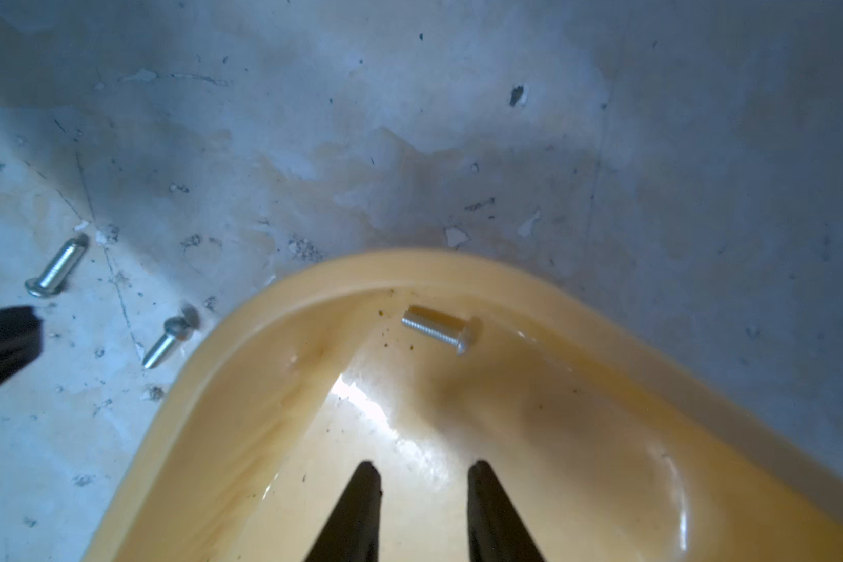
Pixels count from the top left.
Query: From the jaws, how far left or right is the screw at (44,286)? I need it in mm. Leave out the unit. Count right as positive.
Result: -137
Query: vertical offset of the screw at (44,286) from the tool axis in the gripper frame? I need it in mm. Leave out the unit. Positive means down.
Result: -30
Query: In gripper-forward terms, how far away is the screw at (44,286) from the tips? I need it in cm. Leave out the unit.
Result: 5.3
